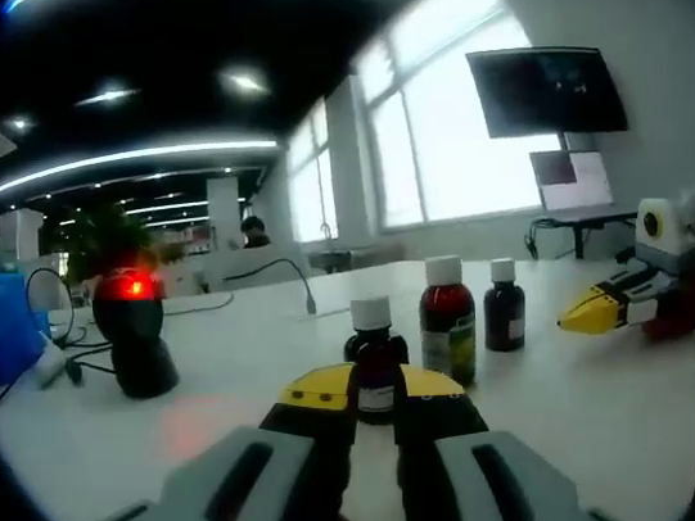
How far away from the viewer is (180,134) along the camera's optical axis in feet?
9.892

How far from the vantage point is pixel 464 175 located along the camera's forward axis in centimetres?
159.6

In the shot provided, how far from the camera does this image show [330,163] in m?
3.117

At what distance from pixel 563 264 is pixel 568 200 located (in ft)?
1.015

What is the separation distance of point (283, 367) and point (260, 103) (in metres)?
3.919

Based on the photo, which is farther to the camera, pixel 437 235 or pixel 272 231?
pixel 272 231

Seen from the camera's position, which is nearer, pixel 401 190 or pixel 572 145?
pixel 572 145

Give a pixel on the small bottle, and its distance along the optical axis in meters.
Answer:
[374, 365], 0.175 meters

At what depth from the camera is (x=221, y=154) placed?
3867 millimetres

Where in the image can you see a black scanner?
(135, 330)

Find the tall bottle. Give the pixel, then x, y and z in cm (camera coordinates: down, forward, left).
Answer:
(447,317), at (4.6, 20.1, -7.8)

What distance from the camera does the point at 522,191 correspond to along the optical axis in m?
1.240

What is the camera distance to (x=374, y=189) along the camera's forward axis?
2559mm

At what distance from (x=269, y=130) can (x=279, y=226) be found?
1.808 meters

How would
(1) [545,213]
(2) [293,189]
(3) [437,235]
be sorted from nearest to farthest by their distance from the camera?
(1) [545,213] < (3) [437,235] < (2) [293,189]

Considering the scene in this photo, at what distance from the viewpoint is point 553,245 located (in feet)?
3.322

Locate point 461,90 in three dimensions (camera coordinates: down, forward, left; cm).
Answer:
(-112.9, 142.9, -73.9)

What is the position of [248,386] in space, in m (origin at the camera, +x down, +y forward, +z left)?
(0.133, 0.251, 0.106)

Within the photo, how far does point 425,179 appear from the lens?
1915 millimetres

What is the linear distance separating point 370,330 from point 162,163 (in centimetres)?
443.6
